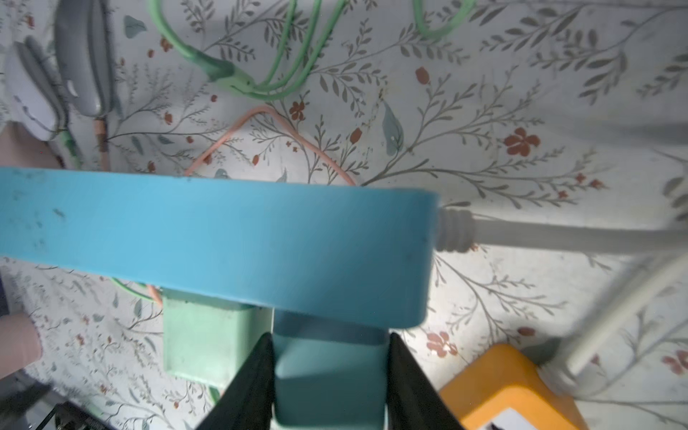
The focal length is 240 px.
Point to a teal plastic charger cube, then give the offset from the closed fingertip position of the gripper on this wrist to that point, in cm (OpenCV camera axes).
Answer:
(330, 372), offset (-0.2, -0.4, -2.0)

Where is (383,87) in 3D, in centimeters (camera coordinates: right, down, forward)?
(3.2, -7.3, 15.2)

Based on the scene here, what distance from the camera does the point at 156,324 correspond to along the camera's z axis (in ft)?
0.93

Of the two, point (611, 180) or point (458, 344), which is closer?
point (611, 180)

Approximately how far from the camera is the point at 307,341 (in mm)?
76

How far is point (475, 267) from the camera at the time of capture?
148 mm

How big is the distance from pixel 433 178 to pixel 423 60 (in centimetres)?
6.5

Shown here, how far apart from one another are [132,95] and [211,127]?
106mm

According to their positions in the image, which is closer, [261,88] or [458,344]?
[458,344]

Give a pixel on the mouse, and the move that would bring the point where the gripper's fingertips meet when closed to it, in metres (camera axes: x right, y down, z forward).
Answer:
[85, 63], offset (-0.231, -0.179, 0.128)

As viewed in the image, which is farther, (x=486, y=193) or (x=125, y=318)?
(x=125, y=318)

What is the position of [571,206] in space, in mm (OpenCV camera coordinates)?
(126, -2, 127)

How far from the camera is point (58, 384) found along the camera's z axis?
0.42m

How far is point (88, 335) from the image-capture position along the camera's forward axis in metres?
0.35

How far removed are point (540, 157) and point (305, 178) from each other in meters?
0.14

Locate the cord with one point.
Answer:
[558, 234]

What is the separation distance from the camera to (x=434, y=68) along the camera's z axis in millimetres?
140

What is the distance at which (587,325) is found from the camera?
0.13 metres

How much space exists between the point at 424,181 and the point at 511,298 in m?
0.08

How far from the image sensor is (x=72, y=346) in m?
0.38
